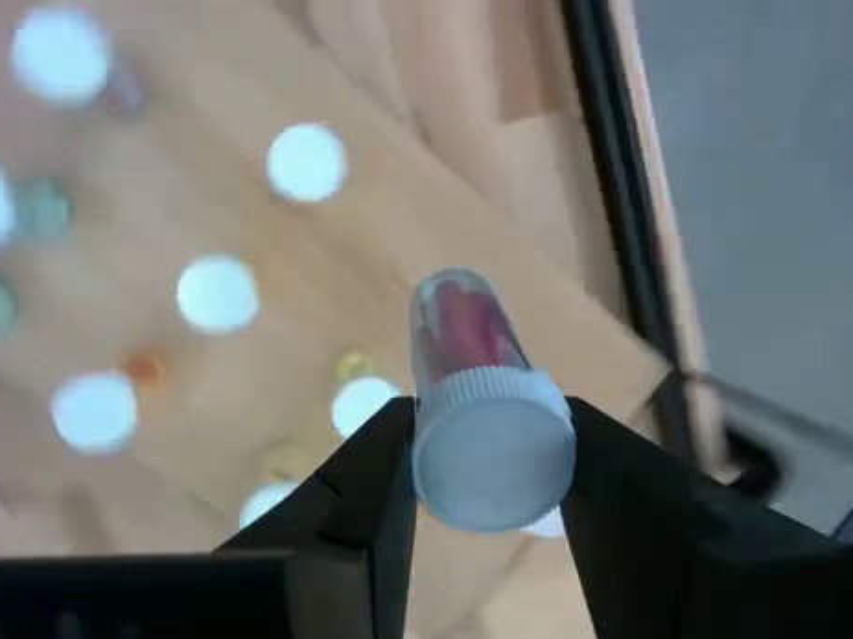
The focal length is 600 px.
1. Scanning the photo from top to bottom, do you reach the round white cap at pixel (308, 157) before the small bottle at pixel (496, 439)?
yes
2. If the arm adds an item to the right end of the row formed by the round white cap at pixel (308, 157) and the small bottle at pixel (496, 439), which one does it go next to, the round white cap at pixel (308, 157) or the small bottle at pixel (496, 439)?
the small bottle
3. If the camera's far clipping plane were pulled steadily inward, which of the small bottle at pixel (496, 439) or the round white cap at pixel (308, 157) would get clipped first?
the round white cap
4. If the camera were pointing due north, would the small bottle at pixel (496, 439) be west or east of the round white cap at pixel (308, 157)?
east
